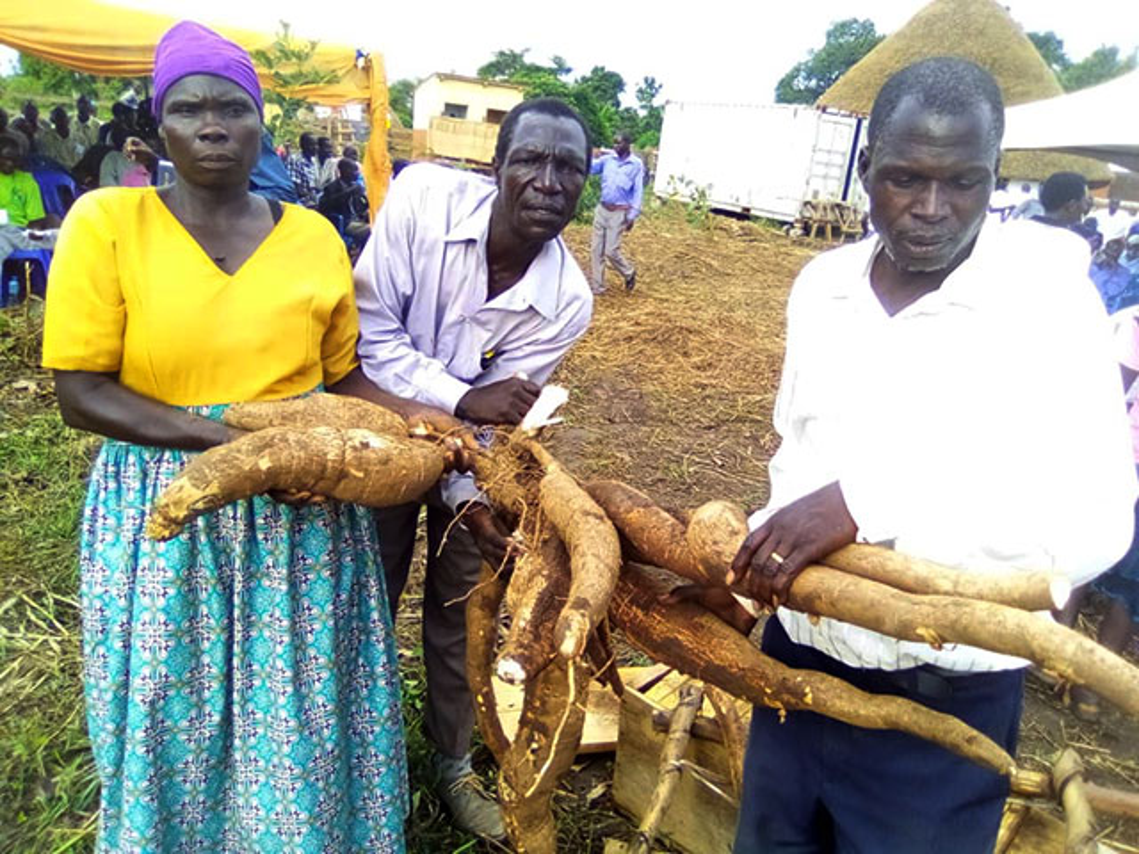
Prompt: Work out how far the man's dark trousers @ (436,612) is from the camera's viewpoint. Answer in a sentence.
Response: Looking through the camera, the man's dark trousers @ (436,612) is about 202.6 cm away.

